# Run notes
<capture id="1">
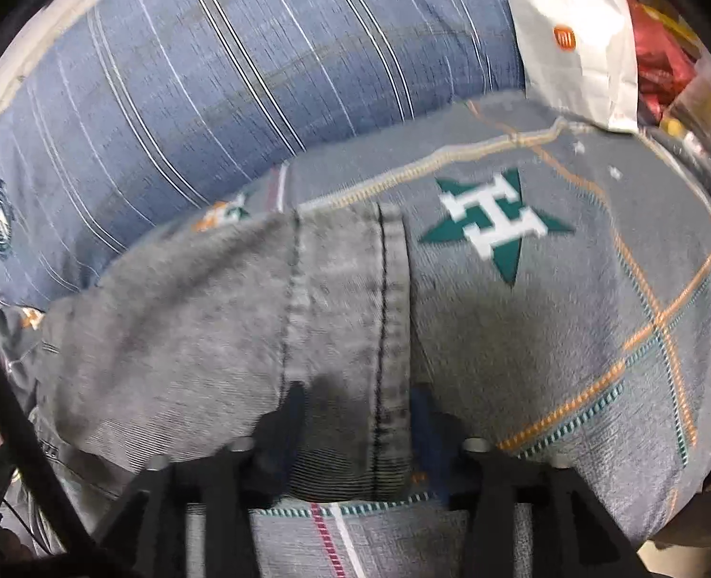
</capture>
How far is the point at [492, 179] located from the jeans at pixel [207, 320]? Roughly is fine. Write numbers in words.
Twenty-two centimetres.

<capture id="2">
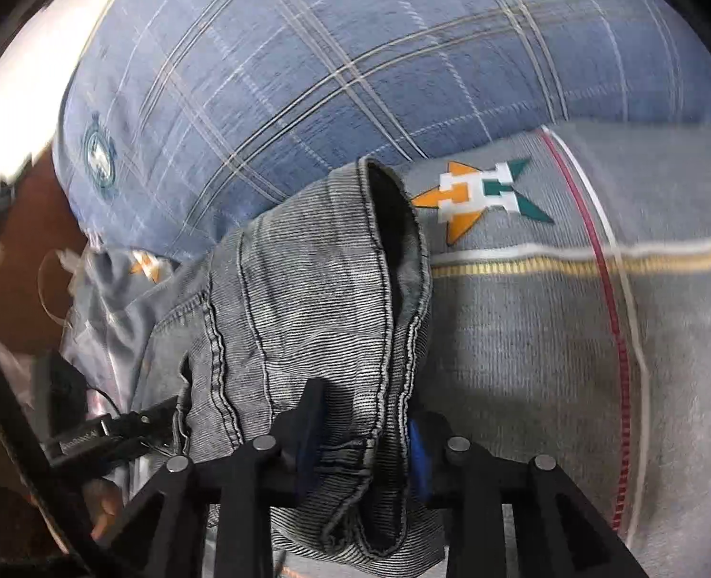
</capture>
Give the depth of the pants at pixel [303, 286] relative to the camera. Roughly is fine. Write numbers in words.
Thirteen centimetres.

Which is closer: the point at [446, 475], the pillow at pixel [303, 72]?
The point at [446, 475].

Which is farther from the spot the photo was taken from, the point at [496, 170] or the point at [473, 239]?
The point at [496, 170].

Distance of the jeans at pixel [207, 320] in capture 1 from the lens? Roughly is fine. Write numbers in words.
Sixteen centimetres.

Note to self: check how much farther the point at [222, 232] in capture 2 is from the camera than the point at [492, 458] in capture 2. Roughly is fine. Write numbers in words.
Thirty-one centimetres.

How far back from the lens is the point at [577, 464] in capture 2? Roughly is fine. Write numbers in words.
Eight centimetres.

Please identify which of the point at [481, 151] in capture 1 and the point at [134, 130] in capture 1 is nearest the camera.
The point at [481, 151] in capture 1.

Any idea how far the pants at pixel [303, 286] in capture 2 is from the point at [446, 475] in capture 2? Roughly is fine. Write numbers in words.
Ten centimetres.

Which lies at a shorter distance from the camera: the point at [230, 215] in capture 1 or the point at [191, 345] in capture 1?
The point at [191, 345] in capture 1.

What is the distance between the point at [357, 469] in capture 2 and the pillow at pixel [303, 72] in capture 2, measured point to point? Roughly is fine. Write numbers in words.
Twenty-eight centimetres.

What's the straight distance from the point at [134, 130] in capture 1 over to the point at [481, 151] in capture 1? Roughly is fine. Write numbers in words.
Forty centimetres.

